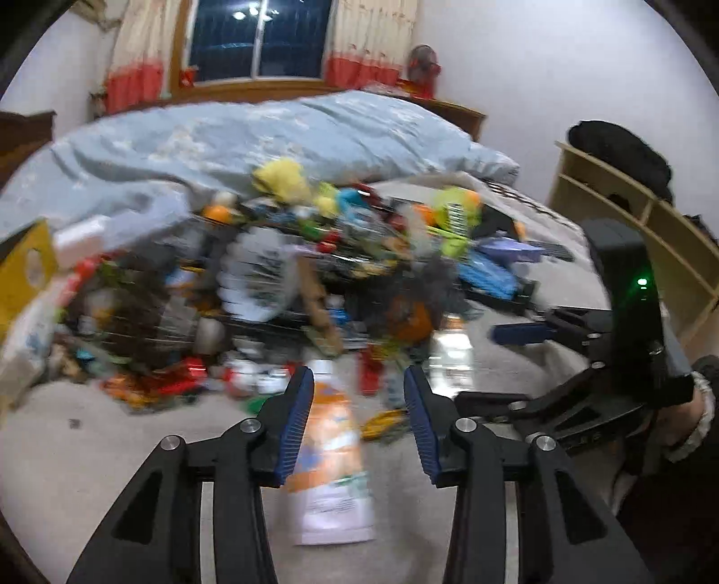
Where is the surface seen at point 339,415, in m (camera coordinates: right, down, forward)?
(-0.012, 0.067, 0.155)

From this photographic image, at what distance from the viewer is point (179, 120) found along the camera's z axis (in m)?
0.444

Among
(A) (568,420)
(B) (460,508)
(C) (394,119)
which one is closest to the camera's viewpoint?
(B) (460,508)

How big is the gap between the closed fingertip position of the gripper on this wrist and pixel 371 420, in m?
0.049

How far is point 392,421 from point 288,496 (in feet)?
0.258

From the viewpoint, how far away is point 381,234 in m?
0.271

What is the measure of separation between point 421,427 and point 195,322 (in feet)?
0.509

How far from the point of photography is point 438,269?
0.224 meters

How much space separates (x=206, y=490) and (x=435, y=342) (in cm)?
19.2

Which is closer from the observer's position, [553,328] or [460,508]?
[460,508]

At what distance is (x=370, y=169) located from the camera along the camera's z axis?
53.1 centimetres

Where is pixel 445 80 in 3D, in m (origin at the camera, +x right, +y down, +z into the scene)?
(0.784, -2.036, 1.837)

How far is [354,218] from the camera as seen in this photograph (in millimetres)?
274

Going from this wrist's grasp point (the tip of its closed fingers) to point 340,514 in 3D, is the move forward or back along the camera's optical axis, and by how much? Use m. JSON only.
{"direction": "back", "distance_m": 0.020}

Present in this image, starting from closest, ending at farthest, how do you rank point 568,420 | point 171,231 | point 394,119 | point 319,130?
point 568,420
point 171,231
point 319,130
point 394,119

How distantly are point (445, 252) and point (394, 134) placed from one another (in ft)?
1.661

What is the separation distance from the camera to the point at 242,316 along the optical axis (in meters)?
0.190

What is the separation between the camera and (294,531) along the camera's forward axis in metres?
0.104

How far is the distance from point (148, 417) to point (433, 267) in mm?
243

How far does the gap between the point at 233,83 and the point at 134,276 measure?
7.811 feet

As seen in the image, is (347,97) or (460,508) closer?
(460,508)

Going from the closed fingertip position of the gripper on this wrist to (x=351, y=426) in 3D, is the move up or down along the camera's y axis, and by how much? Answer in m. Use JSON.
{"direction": "down", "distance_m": 0.039}

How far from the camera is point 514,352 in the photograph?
22.0cm

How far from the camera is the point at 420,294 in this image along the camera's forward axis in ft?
0.663

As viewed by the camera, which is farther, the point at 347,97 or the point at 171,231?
the point at 347,97

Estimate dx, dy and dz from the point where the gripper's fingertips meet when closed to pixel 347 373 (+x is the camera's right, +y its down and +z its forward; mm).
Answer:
(-8, 16, 61)

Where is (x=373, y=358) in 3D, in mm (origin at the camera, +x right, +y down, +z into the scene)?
(10, 40, 195)
